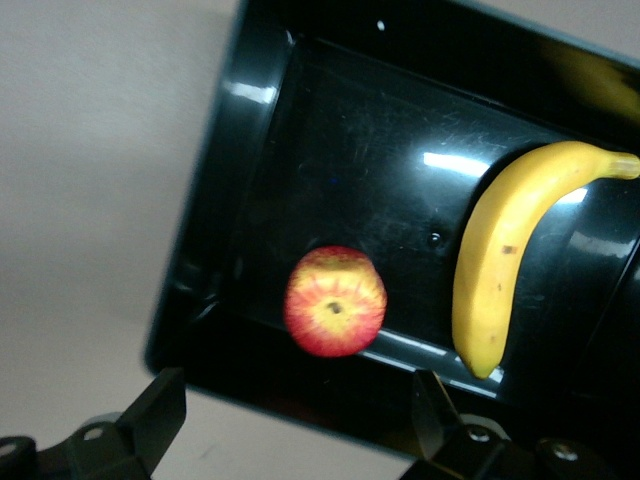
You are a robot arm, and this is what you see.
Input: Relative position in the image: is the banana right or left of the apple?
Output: right
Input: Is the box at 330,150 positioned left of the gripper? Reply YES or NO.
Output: NO
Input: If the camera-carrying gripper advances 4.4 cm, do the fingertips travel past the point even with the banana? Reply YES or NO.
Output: NO
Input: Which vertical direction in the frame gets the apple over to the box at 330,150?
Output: up
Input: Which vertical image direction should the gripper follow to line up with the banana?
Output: up
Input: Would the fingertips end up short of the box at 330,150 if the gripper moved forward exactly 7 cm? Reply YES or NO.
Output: YES
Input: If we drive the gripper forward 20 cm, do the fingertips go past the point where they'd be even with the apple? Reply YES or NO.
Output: YES
